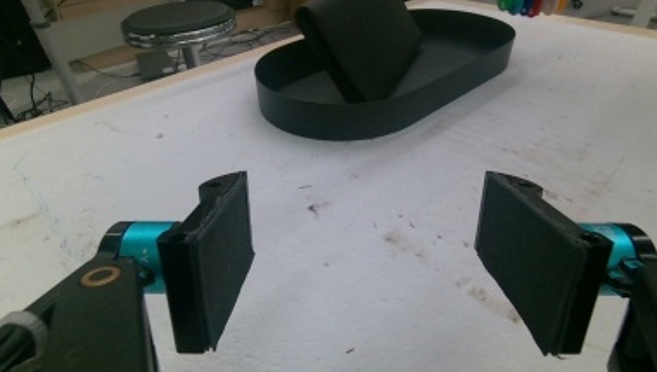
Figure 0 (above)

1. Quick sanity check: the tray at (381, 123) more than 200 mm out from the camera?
yes
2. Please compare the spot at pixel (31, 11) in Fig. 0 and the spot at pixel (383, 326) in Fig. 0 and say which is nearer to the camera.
the spot at pixel (383, 326) in Fig. 0
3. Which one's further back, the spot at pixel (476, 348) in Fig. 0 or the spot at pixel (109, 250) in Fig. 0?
the spot at pixel (476, 348) in Fig. 0
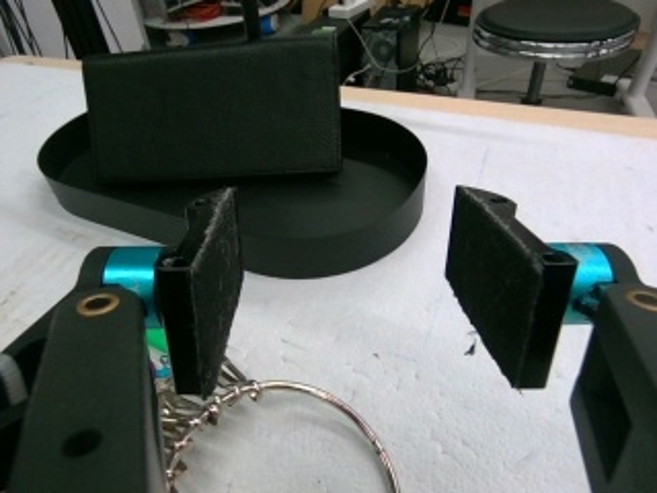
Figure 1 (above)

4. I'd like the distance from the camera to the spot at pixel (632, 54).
approximately 1841 mm
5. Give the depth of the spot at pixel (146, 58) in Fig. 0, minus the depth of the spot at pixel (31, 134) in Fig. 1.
1643 mm
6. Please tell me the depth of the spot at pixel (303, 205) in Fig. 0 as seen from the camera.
approximately 230 mm
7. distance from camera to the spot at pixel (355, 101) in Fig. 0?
approximately 303 mm
